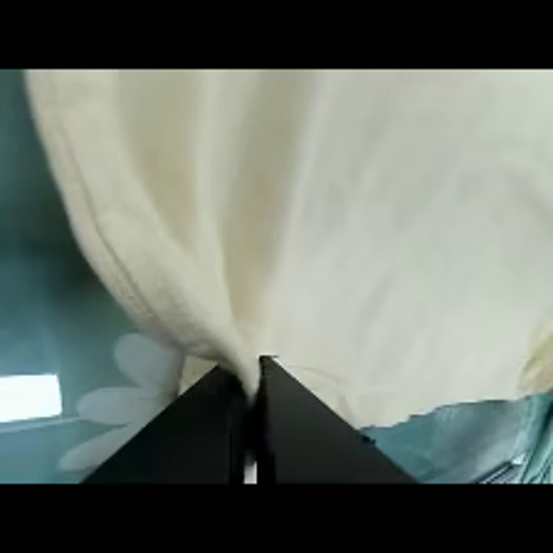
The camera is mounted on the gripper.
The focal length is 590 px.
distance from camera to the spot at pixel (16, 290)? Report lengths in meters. 0.148 m
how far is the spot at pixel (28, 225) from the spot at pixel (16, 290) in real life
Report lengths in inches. 0.7 in
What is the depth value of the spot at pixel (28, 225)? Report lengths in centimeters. 14.2 cm
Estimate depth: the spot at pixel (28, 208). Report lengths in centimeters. 14.0 cm
